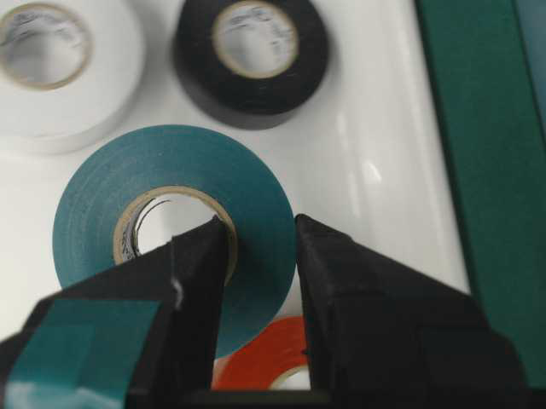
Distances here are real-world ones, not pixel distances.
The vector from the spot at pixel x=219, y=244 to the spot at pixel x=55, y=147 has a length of 116 mm.
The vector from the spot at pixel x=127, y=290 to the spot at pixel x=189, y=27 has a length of 173 mm.
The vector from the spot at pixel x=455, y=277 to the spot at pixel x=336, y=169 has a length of 72 mm.
